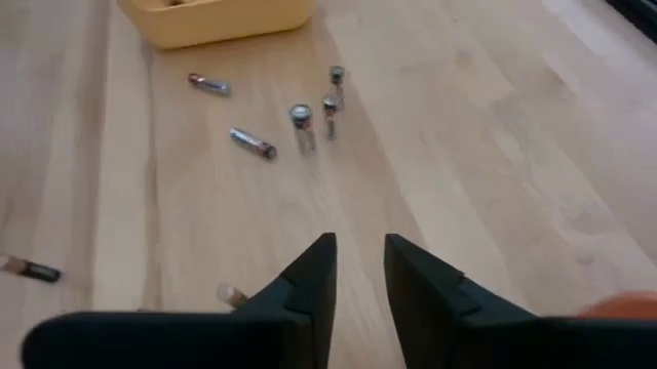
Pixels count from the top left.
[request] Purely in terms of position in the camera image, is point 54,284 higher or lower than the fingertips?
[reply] Lower.
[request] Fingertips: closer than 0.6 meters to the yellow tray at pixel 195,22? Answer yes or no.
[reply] Yes.
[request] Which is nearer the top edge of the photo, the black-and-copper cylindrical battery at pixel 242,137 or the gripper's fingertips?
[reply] The black-and-copper cylindrical battery at pixel 242,137.
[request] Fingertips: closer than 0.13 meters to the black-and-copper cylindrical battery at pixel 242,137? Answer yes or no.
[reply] No.
